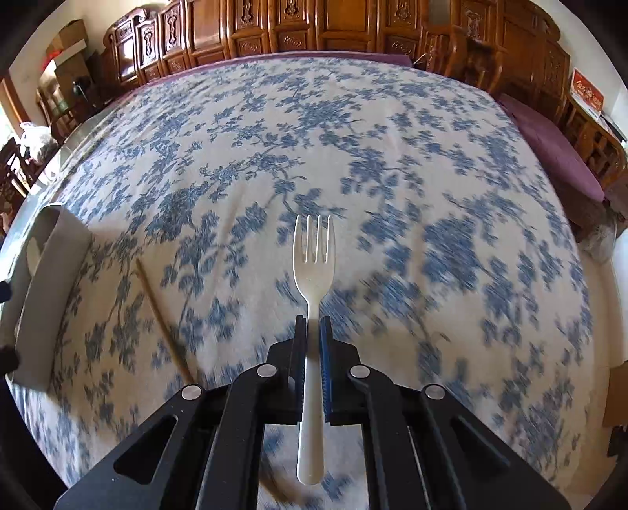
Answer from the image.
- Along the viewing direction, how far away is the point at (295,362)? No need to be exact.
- Roughly 9 centimetres from the viewpoint.
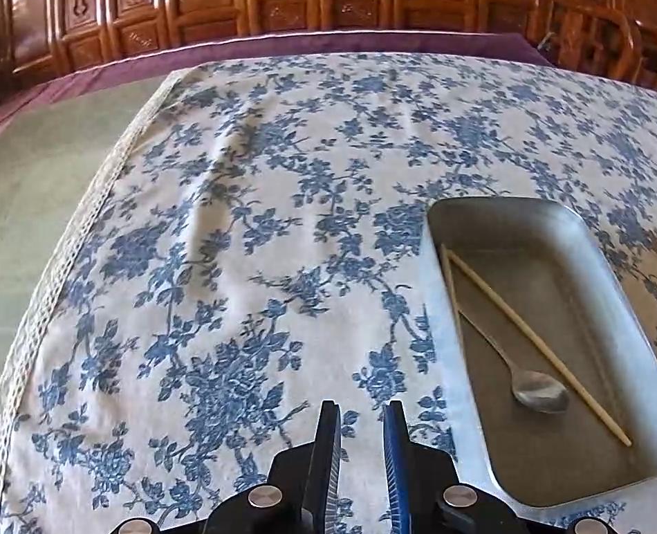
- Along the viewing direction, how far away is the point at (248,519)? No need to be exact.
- Roughly 7 centimetres from the viewpoint.
